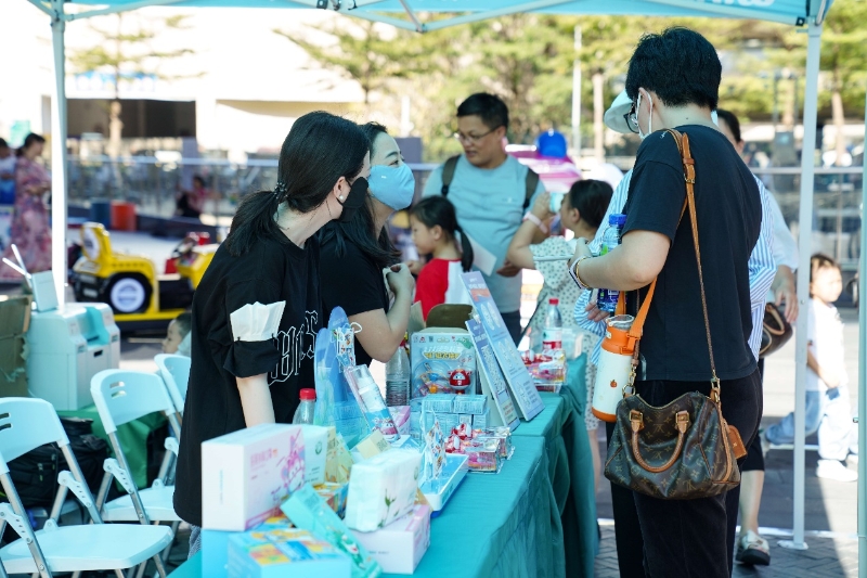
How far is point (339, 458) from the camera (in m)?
1.88
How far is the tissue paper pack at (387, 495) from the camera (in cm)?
165.1
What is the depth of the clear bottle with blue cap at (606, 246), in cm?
238.1
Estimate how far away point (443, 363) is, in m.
2.78
